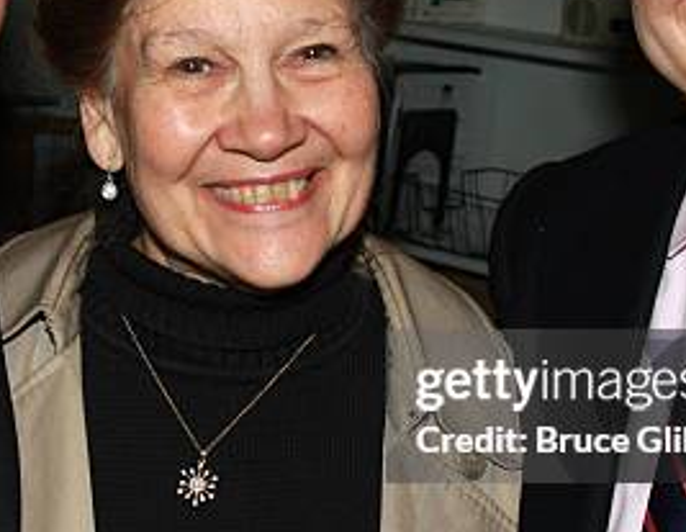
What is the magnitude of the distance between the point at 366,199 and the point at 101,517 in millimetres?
495

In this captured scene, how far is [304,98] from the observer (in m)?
1.95

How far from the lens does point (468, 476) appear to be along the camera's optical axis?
2.00 m

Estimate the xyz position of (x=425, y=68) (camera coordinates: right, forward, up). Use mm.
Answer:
(205, 4191, 494)

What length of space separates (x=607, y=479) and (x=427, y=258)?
2.27m

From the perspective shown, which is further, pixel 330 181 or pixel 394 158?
pixel 394 158

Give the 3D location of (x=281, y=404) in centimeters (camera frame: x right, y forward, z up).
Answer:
(-7, 203, -17)

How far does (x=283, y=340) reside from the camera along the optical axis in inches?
80.7

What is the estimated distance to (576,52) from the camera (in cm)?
380

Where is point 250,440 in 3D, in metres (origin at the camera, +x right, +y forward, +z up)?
(-0.11, 2.01, -0.21)

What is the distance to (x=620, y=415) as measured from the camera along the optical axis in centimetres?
189

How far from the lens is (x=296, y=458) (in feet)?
6.58

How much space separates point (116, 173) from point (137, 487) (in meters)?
0.41

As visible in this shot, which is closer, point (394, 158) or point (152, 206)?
point (152, 206)

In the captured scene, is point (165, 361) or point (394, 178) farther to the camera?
point (394, 178)

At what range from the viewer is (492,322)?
233 centimetres

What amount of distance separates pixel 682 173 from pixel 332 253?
1.45ft

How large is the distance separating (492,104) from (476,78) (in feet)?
0.26

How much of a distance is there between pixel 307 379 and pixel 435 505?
22cm

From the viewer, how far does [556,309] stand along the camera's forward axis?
205cm

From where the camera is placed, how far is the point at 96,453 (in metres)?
1.97
